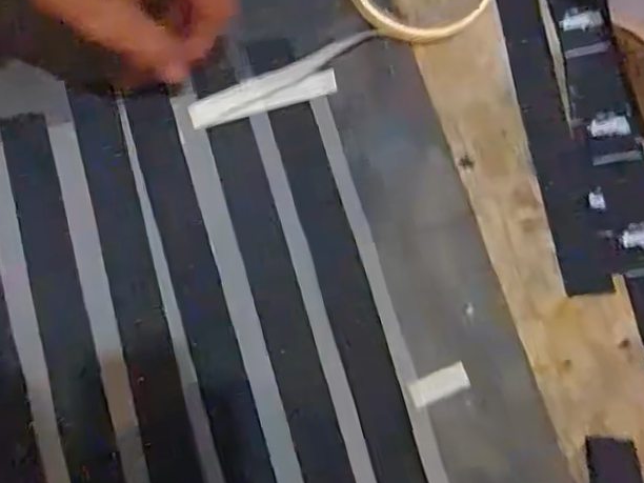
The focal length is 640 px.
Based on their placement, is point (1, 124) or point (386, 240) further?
point (386, 240)

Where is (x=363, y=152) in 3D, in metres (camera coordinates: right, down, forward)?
(0.022, -0.053, 0.368)

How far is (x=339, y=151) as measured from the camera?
365mm

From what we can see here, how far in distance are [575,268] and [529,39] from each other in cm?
13.2

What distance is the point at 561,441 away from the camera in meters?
0.380

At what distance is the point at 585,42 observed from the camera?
0.381m

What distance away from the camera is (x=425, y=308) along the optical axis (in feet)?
1.218

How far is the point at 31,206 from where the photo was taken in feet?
1.081

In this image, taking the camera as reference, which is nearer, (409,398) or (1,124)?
(1,124)

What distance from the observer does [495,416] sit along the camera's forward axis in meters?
0.373

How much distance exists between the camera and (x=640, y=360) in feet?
1.274

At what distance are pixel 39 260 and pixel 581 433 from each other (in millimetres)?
299

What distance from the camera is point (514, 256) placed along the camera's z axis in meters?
0.377

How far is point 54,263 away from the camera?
1.113ft

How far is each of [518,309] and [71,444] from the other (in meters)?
0.247

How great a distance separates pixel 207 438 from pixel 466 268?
6.56 inches

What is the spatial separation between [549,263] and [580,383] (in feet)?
0.205

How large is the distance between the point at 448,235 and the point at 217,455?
171 mm

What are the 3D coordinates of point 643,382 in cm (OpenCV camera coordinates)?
(16.3, 6.7, 38.8)

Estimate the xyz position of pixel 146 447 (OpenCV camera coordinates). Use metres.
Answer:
(-0.095, 0.106, 0.352)
